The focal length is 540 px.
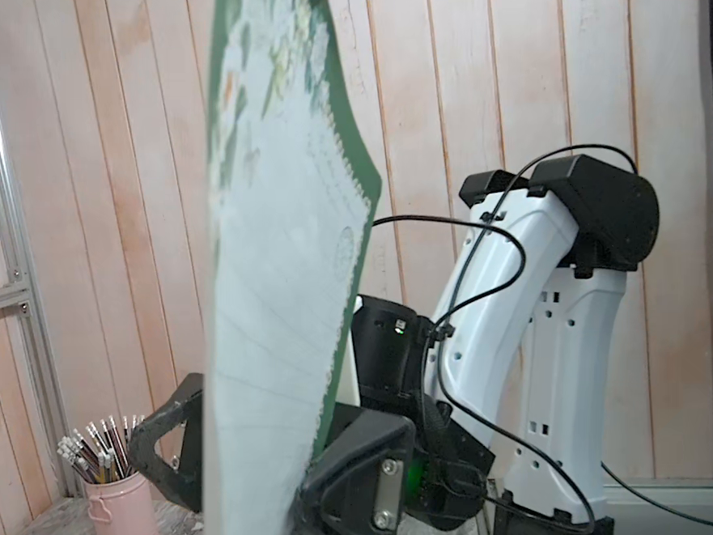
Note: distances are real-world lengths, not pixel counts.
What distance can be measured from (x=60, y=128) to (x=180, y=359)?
0.415 metres

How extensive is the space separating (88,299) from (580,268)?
0.728 meters

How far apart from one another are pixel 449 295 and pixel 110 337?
25.63 inches

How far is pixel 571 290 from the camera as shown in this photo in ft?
1.624

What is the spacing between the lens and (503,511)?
0.514 meters

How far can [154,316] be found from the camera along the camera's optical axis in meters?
0.854

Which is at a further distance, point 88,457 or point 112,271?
point 112,271

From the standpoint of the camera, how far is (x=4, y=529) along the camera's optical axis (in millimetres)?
731

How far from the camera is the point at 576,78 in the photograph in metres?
0.763

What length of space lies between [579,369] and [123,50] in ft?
2.392

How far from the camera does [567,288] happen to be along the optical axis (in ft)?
1.630

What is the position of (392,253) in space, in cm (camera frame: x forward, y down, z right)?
(81.5, -1.6, 3.9)

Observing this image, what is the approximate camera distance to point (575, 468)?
490 millimetres

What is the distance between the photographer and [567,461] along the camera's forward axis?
19.25 inches

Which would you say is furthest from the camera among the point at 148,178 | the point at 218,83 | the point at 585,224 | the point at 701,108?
the point at 148,178

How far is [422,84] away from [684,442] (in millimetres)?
534

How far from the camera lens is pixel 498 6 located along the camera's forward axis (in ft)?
2.493

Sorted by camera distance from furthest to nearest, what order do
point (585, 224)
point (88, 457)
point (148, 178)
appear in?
point (148, 178) → point (88, 457) → point (585, 224)

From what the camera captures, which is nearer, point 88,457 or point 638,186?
point 638,186

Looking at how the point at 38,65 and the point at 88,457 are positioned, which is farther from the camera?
the point at 38,65

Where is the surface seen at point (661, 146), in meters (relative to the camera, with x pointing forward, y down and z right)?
(0.763, -0.126, 0.330)

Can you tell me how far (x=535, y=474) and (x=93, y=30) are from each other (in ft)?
2.662

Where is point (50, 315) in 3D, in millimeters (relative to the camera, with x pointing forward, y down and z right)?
(868, 78, -545)
